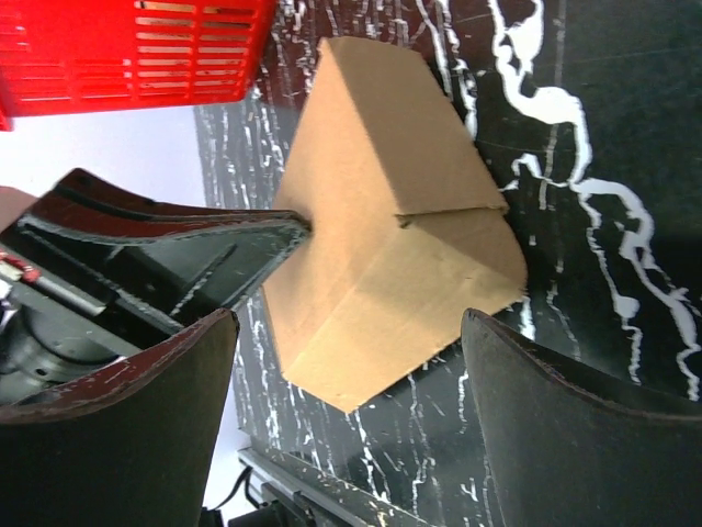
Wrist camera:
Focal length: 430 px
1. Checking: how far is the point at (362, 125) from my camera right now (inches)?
6 inches
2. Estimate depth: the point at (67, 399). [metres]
0.08 metres
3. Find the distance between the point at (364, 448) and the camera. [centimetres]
30 centimetres
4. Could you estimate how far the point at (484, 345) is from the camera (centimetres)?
13 centimetres
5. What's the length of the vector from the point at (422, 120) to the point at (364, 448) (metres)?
0.23 metres
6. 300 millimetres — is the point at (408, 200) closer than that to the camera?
yes
